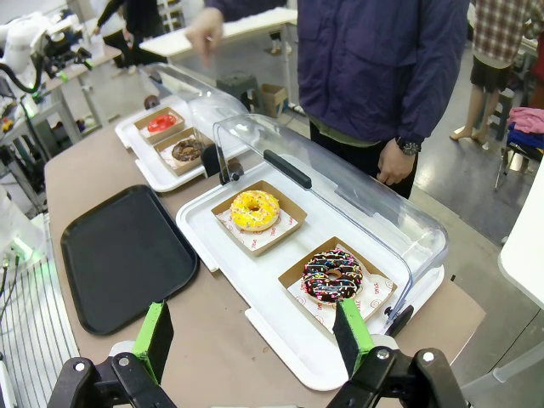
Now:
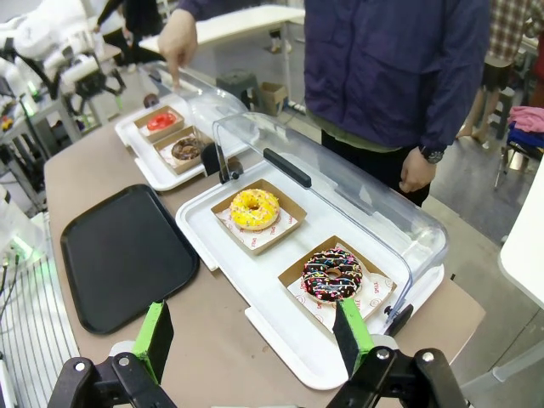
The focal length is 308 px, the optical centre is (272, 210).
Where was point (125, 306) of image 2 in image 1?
[125, 307]
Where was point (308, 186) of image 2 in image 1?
[309, 187]
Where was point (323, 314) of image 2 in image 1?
[323, 315]
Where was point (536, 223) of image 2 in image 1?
[536, 224]
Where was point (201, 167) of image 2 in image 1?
[202, 168]
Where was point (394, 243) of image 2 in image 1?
[394, 244]
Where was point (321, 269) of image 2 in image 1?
[322, 270]
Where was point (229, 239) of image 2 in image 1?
[229, 240]
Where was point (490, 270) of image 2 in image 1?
[490, 271]
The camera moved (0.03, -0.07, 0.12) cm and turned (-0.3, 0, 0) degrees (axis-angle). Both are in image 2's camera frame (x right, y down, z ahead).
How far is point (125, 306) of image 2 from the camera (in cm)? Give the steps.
Match in image 1: (125, 307)
Lens distortion: too large to triangulate
Depth ≈ 49.6 cm
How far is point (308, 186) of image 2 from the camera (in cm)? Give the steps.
Match in image 1: (309, 187)
Lens distortion: small
Corrected for the turn = (309, 187) rotated by (0.3, 0, 0) degrees = (309, 185)
Disparity in x = 309 − 308 = 1 px, too small to triangulate
Depth ≈ 37.7 cm
